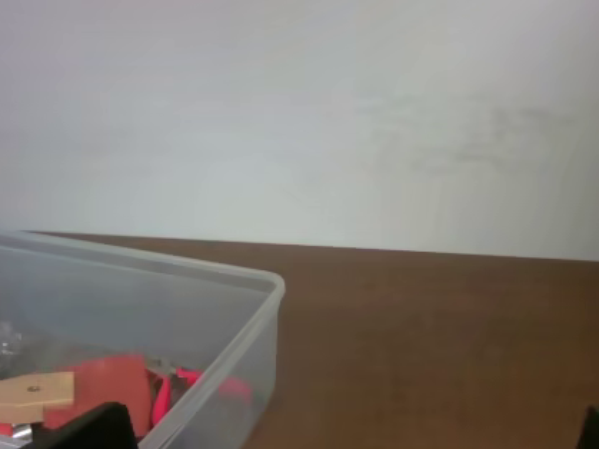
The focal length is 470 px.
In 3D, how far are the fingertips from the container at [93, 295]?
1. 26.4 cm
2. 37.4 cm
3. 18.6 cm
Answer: 2.
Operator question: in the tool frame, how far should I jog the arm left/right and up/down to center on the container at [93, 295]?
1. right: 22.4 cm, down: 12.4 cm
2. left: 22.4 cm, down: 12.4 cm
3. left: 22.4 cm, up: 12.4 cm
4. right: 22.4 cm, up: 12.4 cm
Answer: 2.
